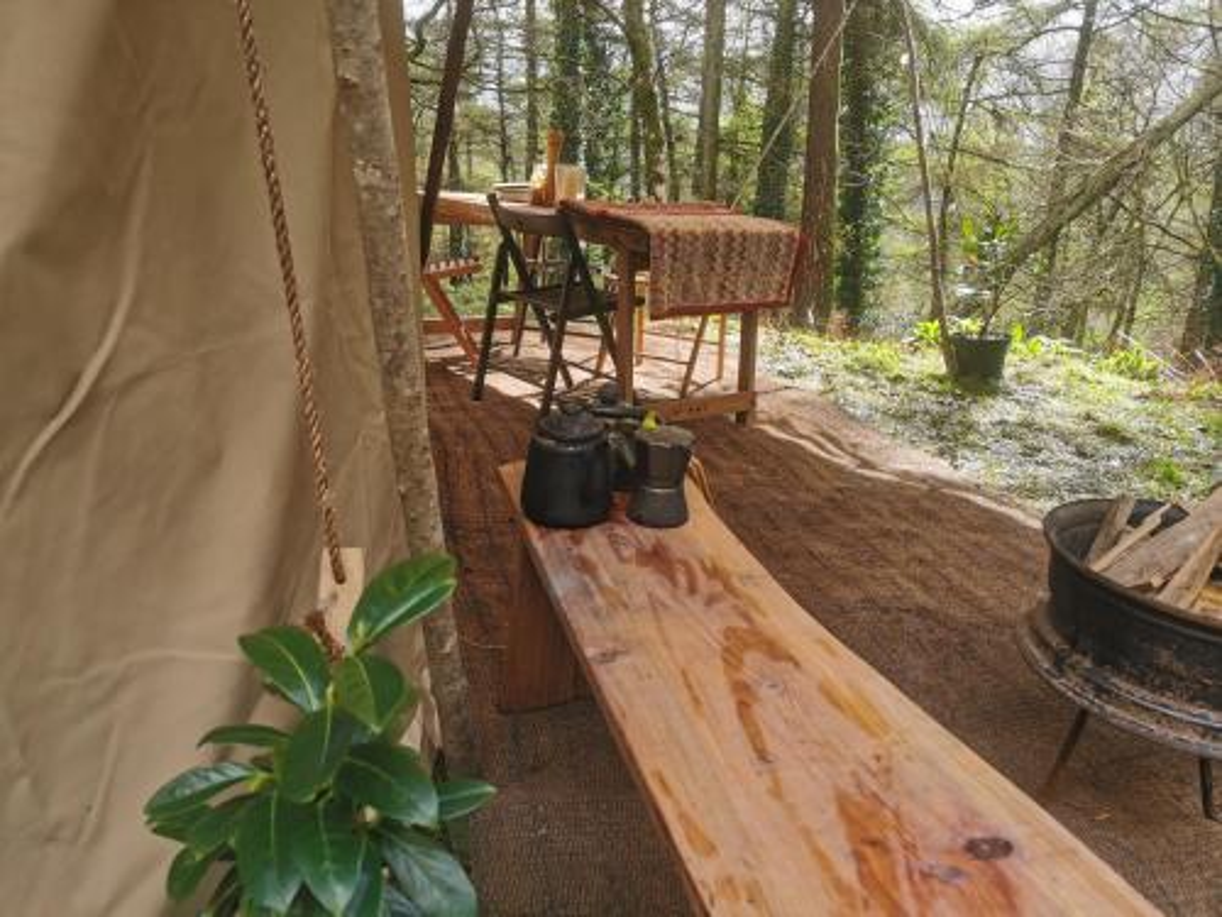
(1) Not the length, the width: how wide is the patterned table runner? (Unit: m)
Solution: 0.37
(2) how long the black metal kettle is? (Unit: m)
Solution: 0.25
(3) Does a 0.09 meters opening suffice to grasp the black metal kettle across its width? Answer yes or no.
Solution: no
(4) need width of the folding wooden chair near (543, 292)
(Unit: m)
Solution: 0.44
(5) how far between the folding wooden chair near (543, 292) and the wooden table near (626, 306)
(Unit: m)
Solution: 0.57
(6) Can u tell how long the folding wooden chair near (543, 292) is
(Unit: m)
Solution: 0.73
